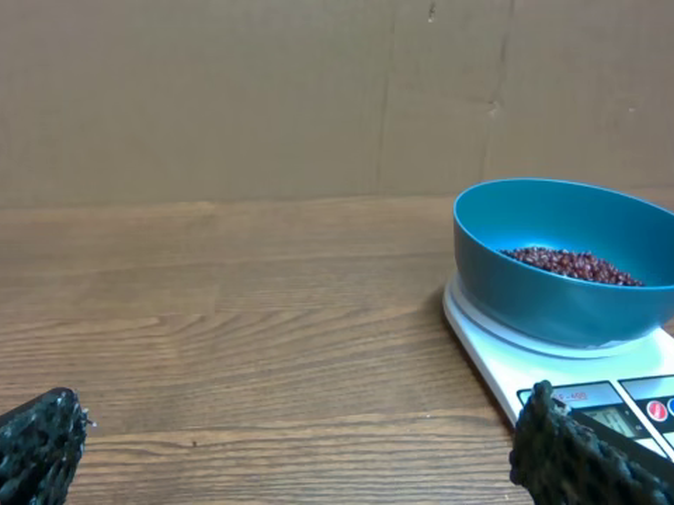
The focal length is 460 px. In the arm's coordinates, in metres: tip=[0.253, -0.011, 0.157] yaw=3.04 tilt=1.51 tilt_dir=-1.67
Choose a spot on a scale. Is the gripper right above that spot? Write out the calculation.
Scale: at (639, 385)
Where the gripper would land: below the picture
Error right in the picture ≈ 0.224 m
Error up in the picture ≈ 0.153 m
Picture right, in the arm's axes = (cos(yaw), sin(yaw)) = (cos(3.04), sin(3.04)) = (-0.995, 0.101)
Picture up, in the arm's axes = (-sin(yaw), cos(yaw)) = (-0.101, -0.995)
Move = error right × picture right + error up × picture up = 0.224 × (-0.995, 0.101) + 0.153 × (-0.101, -0.995) = (-0.238, -0.130) m
New position = tip + move = (0.253, -0.011) + (-0.238, -0.130) = (0.015, -0.141) m
Length of the move = √((-0.238)² + (-0.130)²) = 0.271 m
Lined up (within 0.02 m)? 0.271 ≥ 0.02, so no
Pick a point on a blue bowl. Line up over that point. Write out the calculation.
Blue bowl: at (516, 212)
Where the gripper would land: below the picture
Error right in the picture ≈ 0.185 m
Error up in the picture ≈ 0.301 m
Picture right, in the arm's axes = (cos(yaw), sin(yaw)) = (cos(3.04), sin(3.04)) = (-0.995, 0.101)
Picture up, in the arm's axes = (-sin(yaw), cos(yaw)) = (-0.101, -0.995)
Move = error right × picture right + error up × picture up = 0.185 × (-0.995, 0.101) + 0.301 × (-0.101, -0.995) = (-0.214, -0.281) m
New position = tip + move = (0.253, -0.011) + (-0.214, -0.281) = (0.039, -0.292) m
Length of the move = √((-0.214)² + (-0.281)²) = 0.353 m
Lined up before the move (within 0.02 m)? 0.353 ≥ 0.02, so no
